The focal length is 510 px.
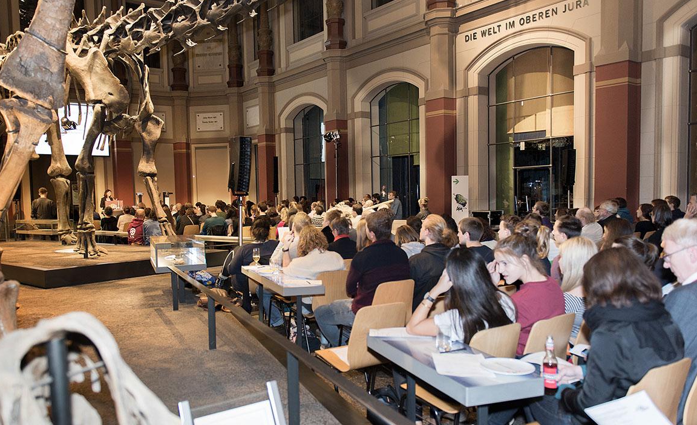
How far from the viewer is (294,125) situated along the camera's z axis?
2058 cm

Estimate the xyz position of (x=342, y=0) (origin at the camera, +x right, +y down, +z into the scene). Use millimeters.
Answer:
(-193, -7070, 17150)

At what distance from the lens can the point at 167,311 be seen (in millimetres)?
6397

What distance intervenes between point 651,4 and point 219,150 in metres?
17.6

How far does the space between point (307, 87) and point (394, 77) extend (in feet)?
15.2

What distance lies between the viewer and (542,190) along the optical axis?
1294 cm

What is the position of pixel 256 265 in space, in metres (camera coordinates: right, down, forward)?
(-1.10, 0.63, 6.12)

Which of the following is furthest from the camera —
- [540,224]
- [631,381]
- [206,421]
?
[540,224]

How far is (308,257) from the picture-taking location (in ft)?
17.2

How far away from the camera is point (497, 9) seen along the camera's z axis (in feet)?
41.0

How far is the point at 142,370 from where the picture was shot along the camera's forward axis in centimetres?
431

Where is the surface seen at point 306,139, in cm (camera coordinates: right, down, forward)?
(-168, -293, 2057)

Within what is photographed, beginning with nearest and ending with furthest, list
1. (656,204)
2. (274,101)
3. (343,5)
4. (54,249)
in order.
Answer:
(656,204) → (54,249) → (343,5) → (274,101)

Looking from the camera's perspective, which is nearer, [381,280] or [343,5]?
[381,280]

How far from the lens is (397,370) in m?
3.61

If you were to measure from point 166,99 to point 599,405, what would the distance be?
2297 centimetres

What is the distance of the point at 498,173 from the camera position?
550 inches

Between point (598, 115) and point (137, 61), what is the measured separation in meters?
8.84

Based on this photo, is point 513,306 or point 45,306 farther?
point 45,306

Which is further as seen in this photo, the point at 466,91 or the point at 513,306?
the point at 466,91

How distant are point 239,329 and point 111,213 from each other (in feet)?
25.8

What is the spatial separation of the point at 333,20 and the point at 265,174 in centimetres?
686

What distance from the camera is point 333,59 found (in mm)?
17062
